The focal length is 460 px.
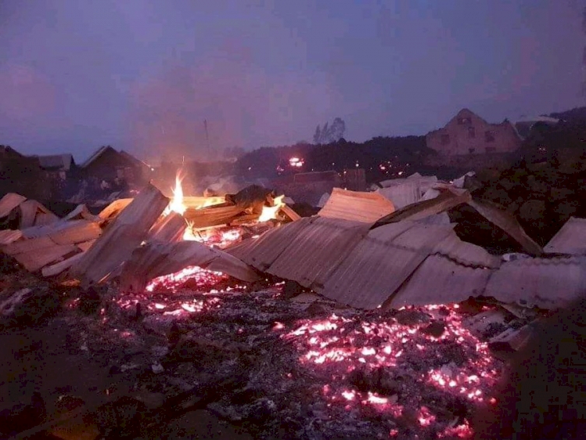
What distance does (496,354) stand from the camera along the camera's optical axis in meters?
4.51

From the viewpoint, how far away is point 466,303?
548 centimetres

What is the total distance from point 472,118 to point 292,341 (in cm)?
3413

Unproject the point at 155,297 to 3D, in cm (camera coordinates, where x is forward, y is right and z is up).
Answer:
(709, -213, -119)

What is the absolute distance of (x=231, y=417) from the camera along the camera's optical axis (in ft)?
12.5

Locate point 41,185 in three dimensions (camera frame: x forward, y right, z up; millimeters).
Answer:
(25879, -14164, 1920)

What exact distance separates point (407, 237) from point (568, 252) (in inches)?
77.0

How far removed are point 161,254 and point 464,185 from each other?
5.73 meters

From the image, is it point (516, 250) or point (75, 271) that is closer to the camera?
point (516, 250)

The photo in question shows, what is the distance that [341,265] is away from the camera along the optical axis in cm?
640

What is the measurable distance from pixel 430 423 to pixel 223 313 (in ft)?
11.2

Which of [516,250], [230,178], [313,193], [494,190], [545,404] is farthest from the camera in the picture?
[230,178]

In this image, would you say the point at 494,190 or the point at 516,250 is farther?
the point at 494,190

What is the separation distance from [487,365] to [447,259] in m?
1.50

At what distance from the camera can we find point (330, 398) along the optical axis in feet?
12.9

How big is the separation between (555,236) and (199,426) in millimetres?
5112

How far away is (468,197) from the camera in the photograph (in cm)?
676

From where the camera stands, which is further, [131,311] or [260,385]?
[131,311]

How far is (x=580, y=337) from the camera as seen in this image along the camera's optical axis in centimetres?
454

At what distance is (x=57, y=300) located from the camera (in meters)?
7.20

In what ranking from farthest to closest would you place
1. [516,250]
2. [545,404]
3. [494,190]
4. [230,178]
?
[230,178] > [494,190] > [516,250] > [545,404]

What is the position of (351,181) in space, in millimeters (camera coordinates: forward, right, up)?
(22174, 2835, 1871)

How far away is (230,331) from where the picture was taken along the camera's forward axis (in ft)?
18.6
